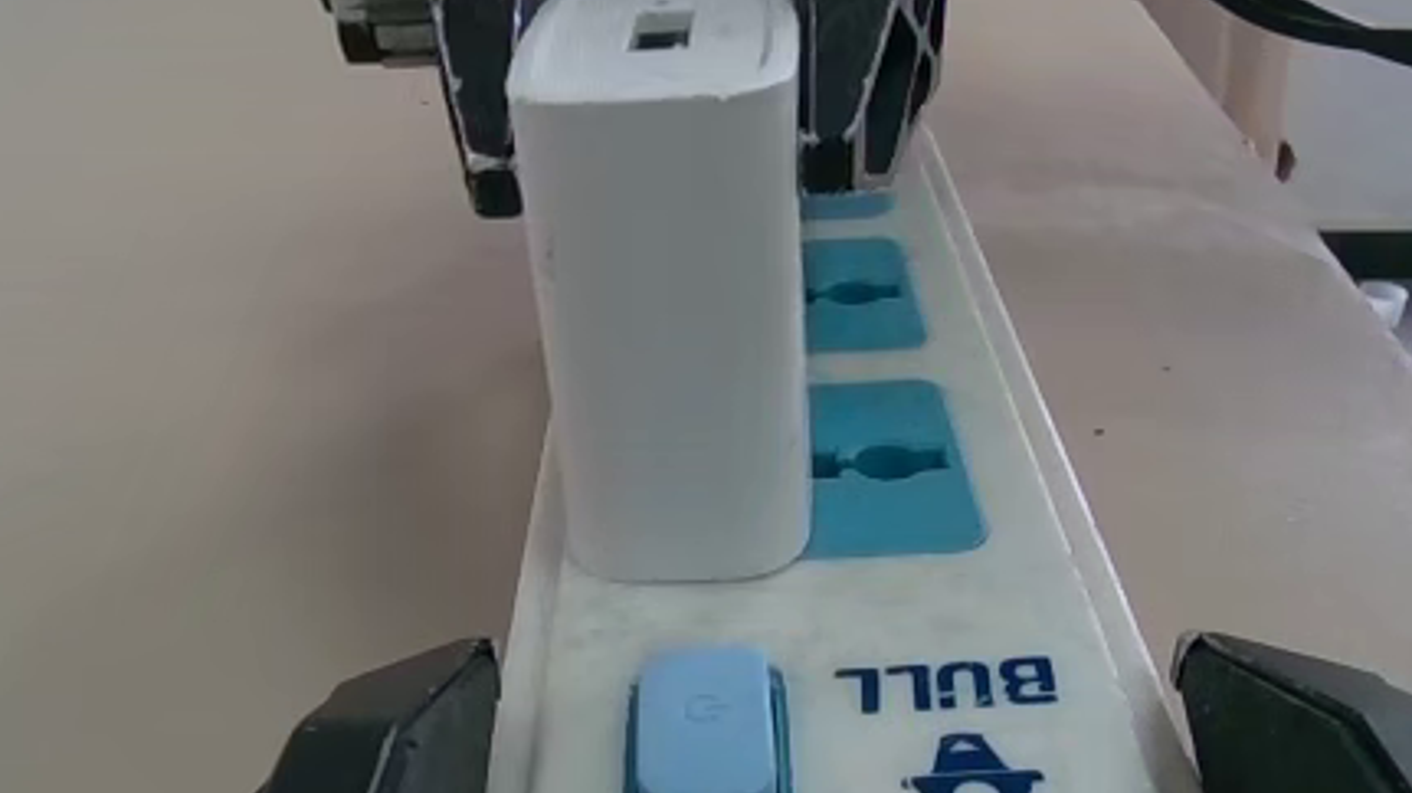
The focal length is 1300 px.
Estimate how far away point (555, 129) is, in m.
0.10
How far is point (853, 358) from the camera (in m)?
0.15
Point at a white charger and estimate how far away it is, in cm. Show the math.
Pixel: (663, 286)
Edge pixels: (536, 280), (801, 273)
Apparent span = √((801 − 536)² + (280 − 273)²) = 265 px
True span ≈ 2.1 cm
Depth = focal length × true span / apparent span = 1300 × 2.1 / 265 = 10.3 cm
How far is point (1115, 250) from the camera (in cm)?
25.3
